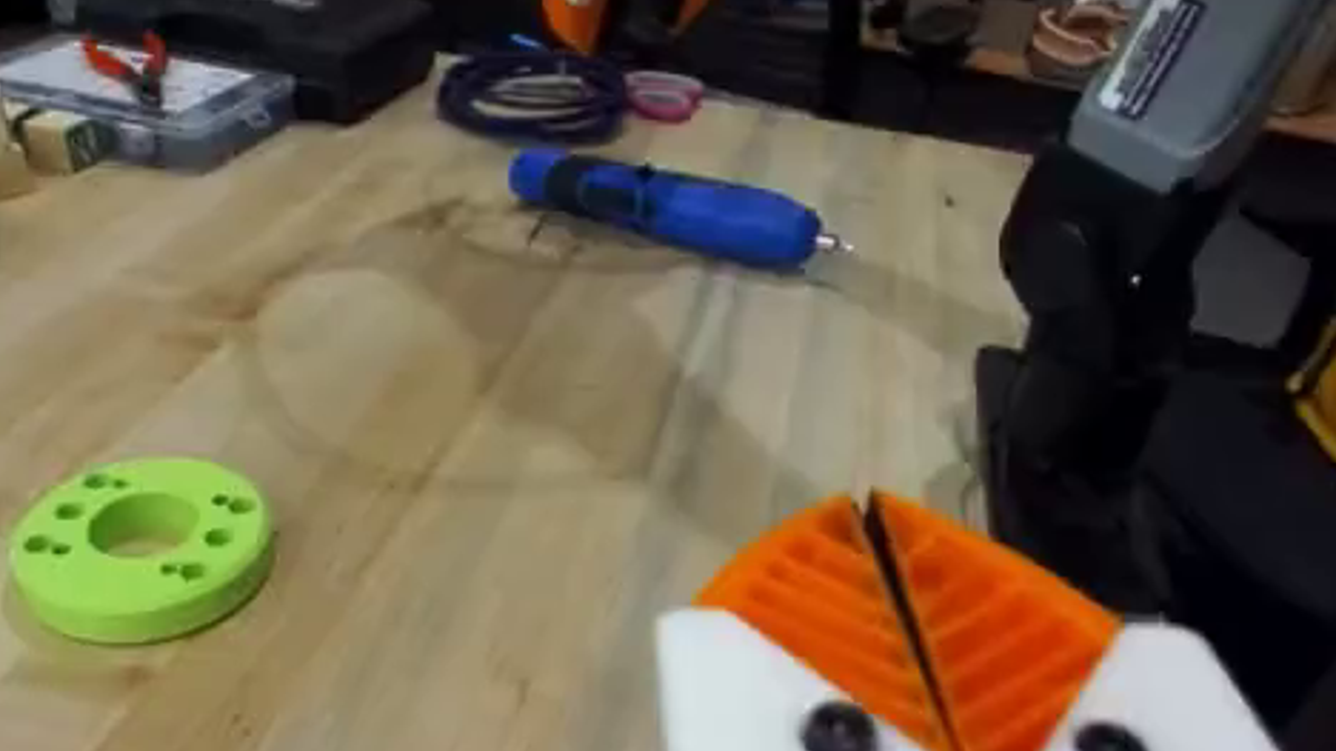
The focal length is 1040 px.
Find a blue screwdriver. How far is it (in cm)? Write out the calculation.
Location: (666, 209)
Endpoints: (509, 178), (847, 246)
Apparent size = sqrt((847 - 509)^2 + (246 - 178)^2) = 345 px
Actual size ≈ 22.8 cm
Distance from the camera = focal length * actual size / apparent size = 1040 * 22.8 / 345 = 68.7 cm
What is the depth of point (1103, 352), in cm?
42.2
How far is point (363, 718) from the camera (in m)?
0.345
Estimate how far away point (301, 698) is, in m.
0.350
